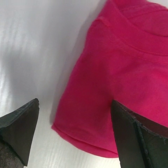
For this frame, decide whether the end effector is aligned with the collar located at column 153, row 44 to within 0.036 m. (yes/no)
No
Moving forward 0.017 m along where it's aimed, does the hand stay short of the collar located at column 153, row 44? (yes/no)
Yes
